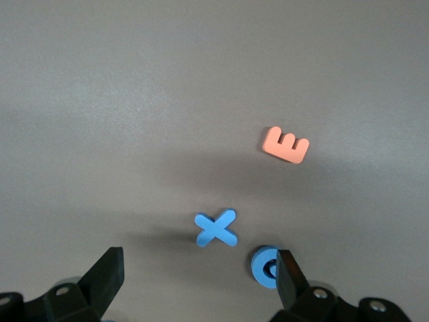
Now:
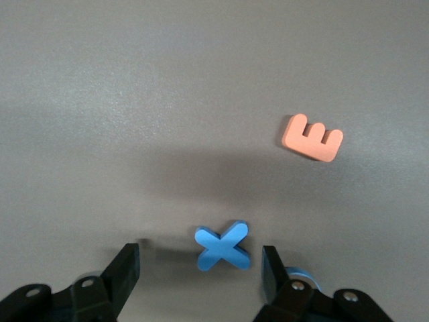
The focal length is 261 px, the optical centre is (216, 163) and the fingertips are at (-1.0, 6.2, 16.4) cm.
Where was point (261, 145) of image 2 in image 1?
[246, 150]
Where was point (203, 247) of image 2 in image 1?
[201, 228]
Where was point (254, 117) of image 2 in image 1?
[241, 128]
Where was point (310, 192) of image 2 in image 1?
[284, 186]
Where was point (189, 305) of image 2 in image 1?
[189, 273]
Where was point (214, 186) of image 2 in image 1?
[210, 181]
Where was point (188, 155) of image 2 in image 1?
[189, 157]
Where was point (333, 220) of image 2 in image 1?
[303, 209]
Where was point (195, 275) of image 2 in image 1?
[193, 249]
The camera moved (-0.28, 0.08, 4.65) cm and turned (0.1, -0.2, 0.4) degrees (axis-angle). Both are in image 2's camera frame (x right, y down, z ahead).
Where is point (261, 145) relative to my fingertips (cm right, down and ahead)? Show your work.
Same point in image 1: (246, 150)
Lens distortion: small
Without the rotation = (246, 150) rotated by (-0.1, 0.2, -0.4) degrees = (247, 150)
Parallax in x = 247 − 261 = -14 px
Pixels from centre = 247 − 216 = 31 px
Depth = (focal length × move right − pixels from centre × move ahead) / parallax = (261 × (-0.28) − 31 × 4.65) / (-14) = (-73.08 − 144.15) / (-14) = -217.23 / (-14) = 15.5 cm
Right of the camera = (x − centre x) × depth / focal length = (261 − 216) × 15.5 / 261 = 2.7 cm
Down from the camera = (y − centre y) × depth / focal length = (145 − 163) × 15.5 / 261 = -1.1 cm
From the fingertips = (right, down, depth) − fingertips = (2.7, -1.1, 15.5) − (-1.0, 6.2, 16.4) = (3.7, -7.3, -0.9) cm
If I closed now, would that point be between the fingertips? no
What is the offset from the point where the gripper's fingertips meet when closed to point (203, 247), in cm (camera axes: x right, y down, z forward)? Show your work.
Same point in image 1: (201, 228)
Lens distortion: small
Without the rotation = (201, 228) rotated by (-0.1, 0.2, -0.4) degrees = (202, 229)
Parallax in y = 229 − 247 = -18 px
Pixels from centre = 229 − 163 = 66 px
Depth = (focal length × move down − pixels from centre × move ahead) / parallax = (261 × 0.08 − 66 × 4.65) / (-18) = (20.88 − 306.9) / (-18) = -286.02 / (-18) = 15.9 cm
Right of the camera = (x − centre x) × depth / focal length = (203 − 216) × 15.9 / 261 = -0.8 cm
Down from the camera = (y − centre y) × depth / focal length = (247 − 163) × 15.9 / 261 = 5.1 cm
From the fingertips = (right, down, depth) − fingertips = (-0.8, 5.1, 15.9) − (-1.0, 6.2, 16.4) = (0.2, -1.1, -0.5) cm
If I closed now, would that point be between the fingertips? maybe
